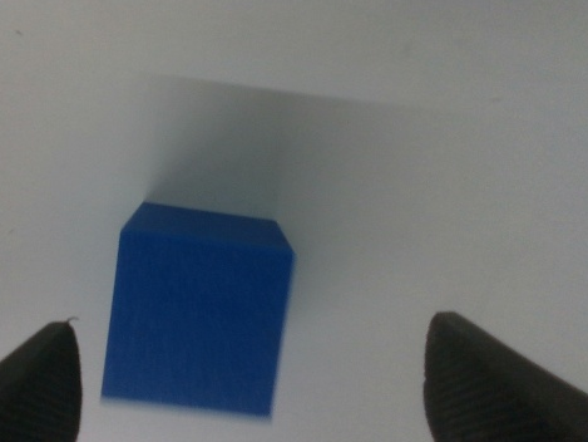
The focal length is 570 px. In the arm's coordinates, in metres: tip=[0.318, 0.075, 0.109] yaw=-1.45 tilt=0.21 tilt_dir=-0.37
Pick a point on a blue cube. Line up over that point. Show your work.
Blue cube: at (201, 309)
Spot straight below the gripper: (229, 293)
Offset right in the picture ~ -0.009 m
Offset up in the picture ~ -0.004 m
Picture right, in the arm's axes = (cos(yaw), sin(yaw)) = (cos(-1.45), sin(-1.45)) = (0.121, -0.993)
Picture up, in the arm's axes = (-sin(yaw), cos(yaw)) = (0.993, 0.121)
Move = offset right * picture right + offset up * picture up = -0.009 * (0.121, -0.993) + (-0.004) * (0.993, 0.121) = (-0.005, 0.008) m
Goal = tip + move = (0.318, 0.075) + (-0.005, 0.008) = (0.313, 0.083) m
Distance to move = sqrt((-0.005)**2 + 0.008**2) = 0.009 m
Already lined up (within 0.02 m)? 0.009 < 0.02, so yes
